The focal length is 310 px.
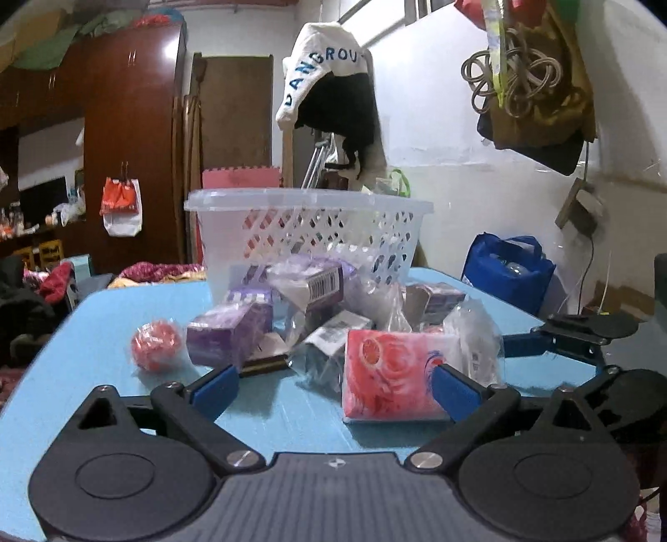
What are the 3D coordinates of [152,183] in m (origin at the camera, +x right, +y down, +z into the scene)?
(-1.377, -0.854, 1.957)

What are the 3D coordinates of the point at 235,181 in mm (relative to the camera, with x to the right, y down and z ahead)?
(-892, -1034, 2598)

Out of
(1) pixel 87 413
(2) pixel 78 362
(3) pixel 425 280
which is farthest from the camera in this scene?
(3) pixel 425 280

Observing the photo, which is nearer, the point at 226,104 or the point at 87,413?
the point at 87,413

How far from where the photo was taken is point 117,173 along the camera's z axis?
181.3cm

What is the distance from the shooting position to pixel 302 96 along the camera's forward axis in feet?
3.604

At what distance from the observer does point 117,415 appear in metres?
0.062

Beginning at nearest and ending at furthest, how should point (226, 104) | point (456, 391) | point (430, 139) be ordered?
point (456, 391)
point (430, 139)
point (226, 104)

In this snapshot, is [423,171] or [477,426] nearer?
[477,426]

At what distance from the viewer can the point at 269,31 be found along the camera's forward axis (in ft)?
7.254

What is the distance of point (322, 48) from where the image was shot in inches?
43.42

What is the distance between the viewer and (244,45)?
219.8 centimetres

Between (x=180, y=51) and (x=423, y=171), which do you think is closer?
(x=423, y=171)

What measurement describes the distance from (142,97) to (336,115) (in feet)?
5.508

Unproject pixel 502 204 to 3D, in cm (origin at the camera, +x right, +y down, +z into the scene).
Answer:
(49.0, -26.5, 77.7)

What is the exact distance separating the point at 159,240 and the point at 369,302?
2.355 metres

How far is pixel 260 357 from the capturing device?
8.69 inches

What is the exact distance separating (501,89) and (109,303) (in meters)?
0.735

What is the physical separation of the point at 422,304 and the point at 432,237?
0.898 meters

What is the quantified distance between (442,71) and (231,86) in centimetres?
230.6

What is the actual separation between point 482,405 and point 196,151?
113.01 inches

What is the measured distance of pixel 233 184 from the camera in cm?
259.6

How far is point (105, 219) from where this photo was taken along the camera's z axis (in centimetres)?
185.5
